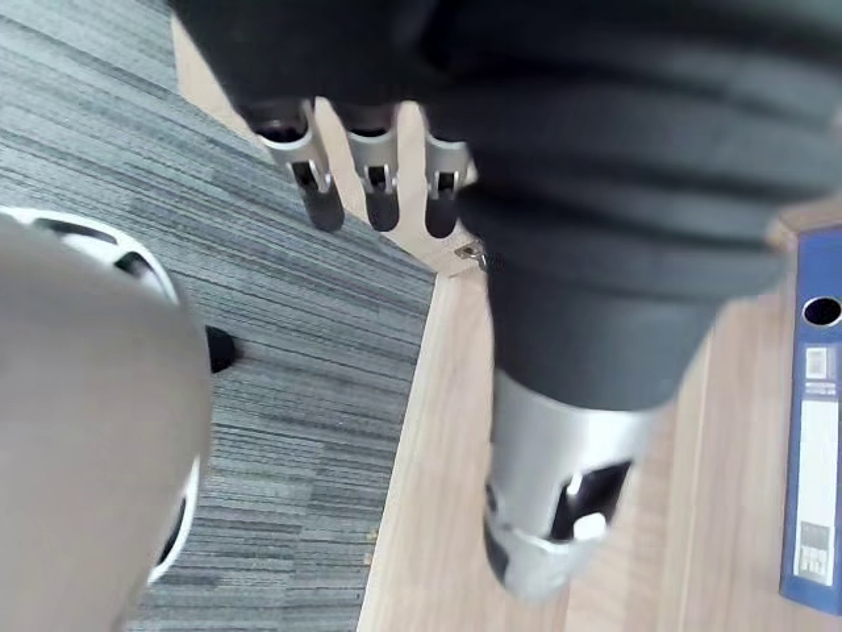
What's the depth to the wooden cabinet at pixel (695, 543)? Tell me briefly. The z-distance from the camera to the wooden cabinet at pixel (695, 543) is 249 millimetres.
